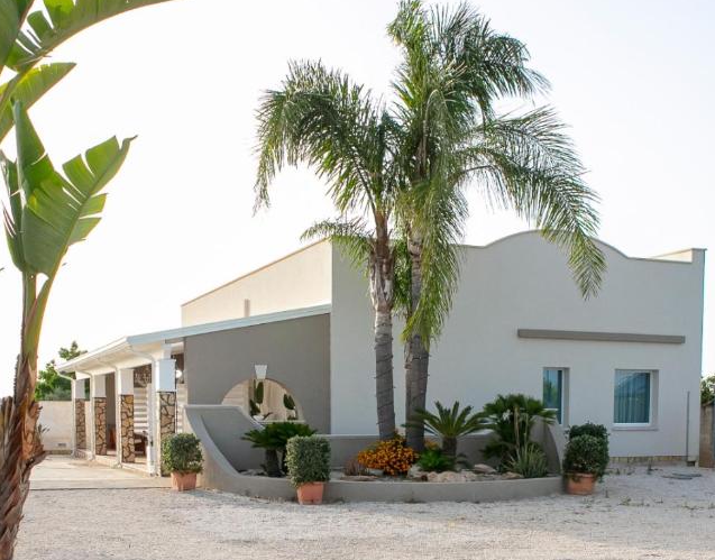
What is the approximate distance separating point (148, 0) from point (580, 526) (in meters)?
10.5

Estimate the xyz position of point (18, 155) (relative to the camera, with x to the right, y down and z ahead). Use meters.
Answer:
(-1.60, -0.59, 4.51)

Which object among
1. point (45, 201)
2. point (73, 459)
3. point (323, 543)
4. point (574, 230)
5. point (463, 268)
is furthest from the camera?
point (73, 459)

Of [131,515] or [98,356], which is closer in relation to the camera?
[131,515]

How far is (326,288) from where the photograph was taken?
2024 centimetres

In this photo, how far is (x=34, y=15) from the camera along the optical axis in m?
4.36

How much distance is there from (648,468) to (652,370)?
2634 millimetres

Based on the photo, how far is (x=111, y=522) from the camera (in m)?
12.8

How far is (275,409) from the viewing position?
23.7m

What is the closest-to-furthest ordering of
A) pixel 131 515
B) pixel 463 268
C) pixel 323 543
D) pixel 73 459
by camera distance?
1. pixel 323 543
2. pixel 131 515
3. pixel 463 268
4. pixel 73 459

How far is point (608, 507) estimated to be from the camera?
15062 millimetres

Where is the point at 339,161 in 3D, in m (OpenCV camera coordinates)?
(-0.33, -2.09, 17.19)

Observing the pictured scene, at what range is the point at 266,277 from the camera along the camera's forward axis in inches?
940

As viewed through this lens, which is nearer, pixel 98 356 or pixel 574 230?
pixel 574 230

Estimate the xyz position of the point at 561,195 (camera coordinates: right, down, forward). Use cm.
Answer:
(356, -146, 1722)

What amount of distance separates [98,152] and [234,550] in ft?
24.1

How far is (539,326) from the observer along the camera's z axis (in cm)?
2169

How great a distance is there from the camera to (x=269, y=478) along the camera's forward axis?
1587 cm

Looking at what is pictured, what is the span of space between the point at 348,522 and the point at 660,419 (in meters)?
12.1

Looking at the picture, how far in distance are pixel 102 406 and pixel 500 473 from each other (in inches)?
458

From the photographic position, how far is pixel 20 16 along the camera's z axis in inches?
169

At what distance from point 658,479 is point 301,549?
35.6 ft

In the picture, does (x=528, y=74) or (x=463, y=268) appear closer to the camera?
(x=528, y=74)
